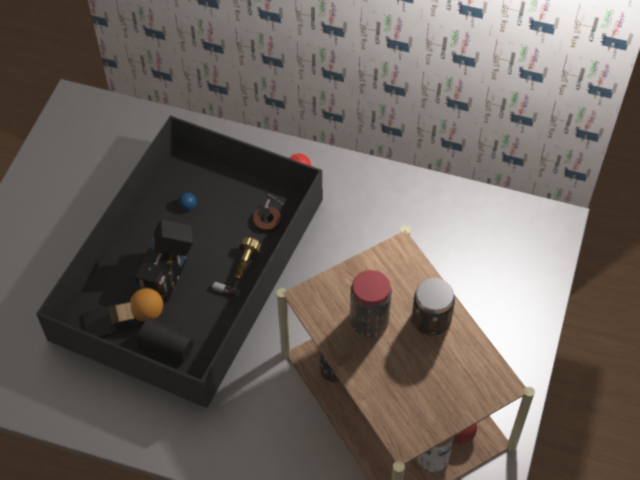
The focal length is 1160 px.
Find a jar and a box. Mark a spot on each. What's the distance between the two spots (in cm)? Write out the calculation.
Jar: pixel (370, 303), depth ≈ 217.5 cm
Box: pixel (160, 271), depth ≈ 258.2 cm
Difference in the image plane ≈ 45.2 cm
Depth difference = 258.2 - 217.5 = 40.7 cm
Total distance = sqrt(difference in the image plane^2 + depth difference^2) = sqrt(45.2^2 + 40.7^2) = 60.8 cm
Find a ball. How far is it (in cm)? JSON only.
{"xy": [187, 201], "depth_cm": 273.6}
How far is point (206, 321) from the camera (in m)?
2.60
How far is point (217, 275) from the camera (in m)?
2.67
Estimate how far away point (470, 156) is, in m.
3.11
